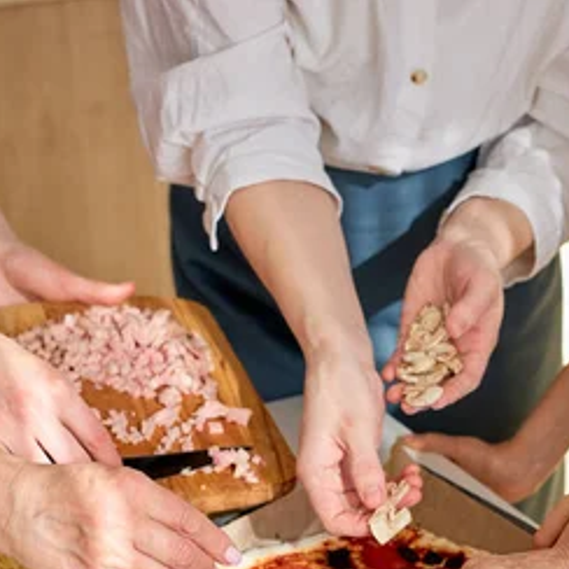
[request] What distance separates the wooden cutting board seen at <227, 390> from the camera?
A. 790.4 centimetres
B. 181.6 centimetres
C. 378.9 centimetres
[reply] B
